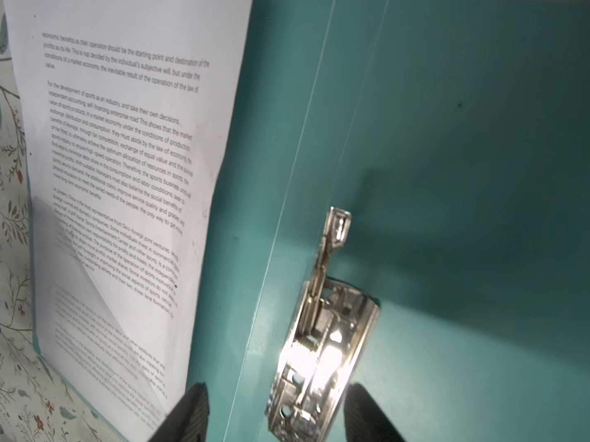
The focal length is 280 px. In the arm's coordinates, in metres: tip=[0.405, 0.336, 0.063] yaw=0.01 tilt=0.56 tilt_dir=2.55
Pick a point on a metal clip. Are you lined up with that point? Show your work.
Metal clip: pixel (336, 313)
Going straight down, the gripper lands at: (317, 338)
Error right in the image: about 0.009 m
Error up in the image: about 0.013 m
Image right, in the arm's axes = (cos(yaw), sin(yaw)) = (cos(0.01), sin(0.01)) = (1.000, 0.010)
Image up, in the arm's axes = (-sin(yaw), cos(yaw)) = (-0.010, 1.000)
Move = error right * image right + error up * image up = 0.009 * (1.000, 0.010) + 0.013 * (-0.010, 1.000) = (0.009, 0.013) m
New position = tip + move = (0.405, 0.336) + (0.009, 0.013) = (0.414, 0.349) m
Length of the move = sqrt(0.009^2 + 0.013^2) = 0.016 m
Lined up (within 0.02 m)? 0.016 < 0.02, so yes
